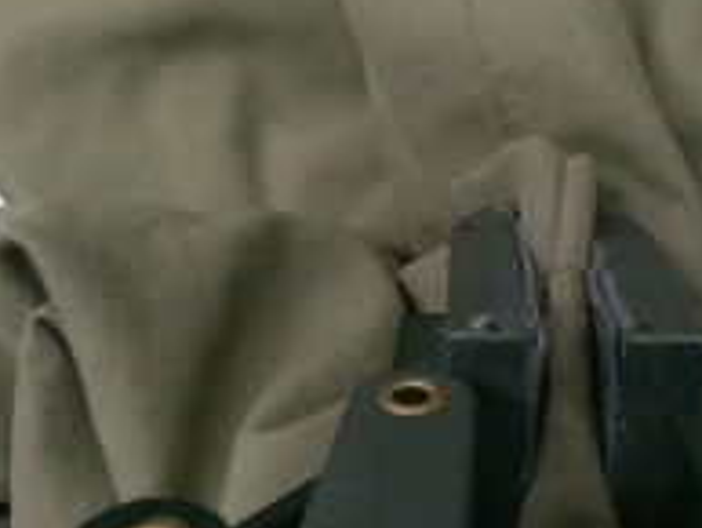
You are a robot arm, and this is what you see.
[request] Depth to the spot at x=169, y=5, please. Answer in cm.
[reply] About 16.9 cm.
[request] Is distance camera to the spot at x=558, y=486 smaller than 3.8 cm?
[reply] No.
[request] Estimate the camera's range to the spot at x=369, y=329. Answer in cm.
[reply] About 12.0 cm.
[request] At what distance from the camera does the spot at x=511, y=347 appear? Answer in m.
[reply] About 0.074 m.
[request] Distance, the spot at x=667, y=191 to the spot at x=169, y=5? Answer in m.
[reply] About 0.111 m.
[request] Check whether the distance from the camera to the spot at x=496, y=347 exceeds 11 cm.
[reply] No.
